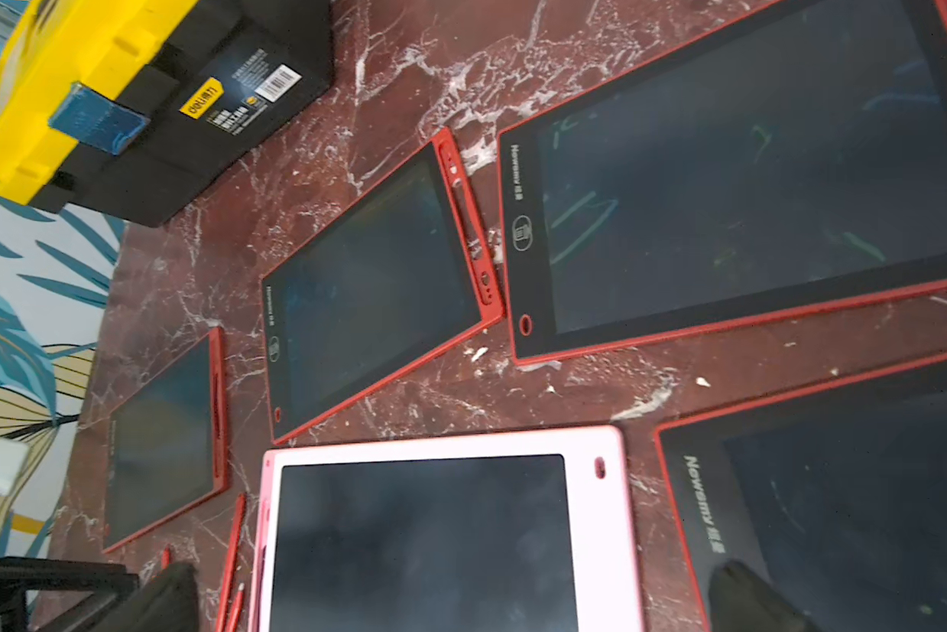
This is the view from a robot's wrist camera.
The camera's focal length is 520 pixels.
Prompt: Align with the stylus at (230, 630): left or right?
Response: From what I can see, left.

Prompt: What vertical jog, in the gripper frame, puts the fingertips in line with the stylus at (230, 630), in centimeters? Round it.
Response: In the gripper frame, the vertical correction needed to align with the stylus at (230, 630) is 29 cm down.

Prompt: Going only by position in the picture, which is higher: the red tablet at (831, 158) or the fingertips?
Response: In the picture, the red tablet at (831, 158) appears higher than the fingertips.

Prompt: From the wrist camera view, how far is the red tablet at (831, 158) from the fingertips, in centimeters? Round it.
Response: The fingertips are 23 cm from the red tablet at (831, 158).

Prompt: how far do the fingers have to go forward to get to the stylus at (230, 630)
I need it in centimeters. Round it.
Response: Around 18 cm forward.

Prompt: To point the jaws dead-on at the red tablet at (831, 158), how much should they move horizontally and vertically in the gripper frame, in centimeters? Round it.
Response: The sideways and vertical offset from the gripper's axis to the red tablet at (831, 158) is 16 cm right and 4 cm up.

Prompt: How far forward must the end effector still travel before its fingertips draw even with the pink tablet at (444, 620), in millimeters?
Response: 115 mm more.

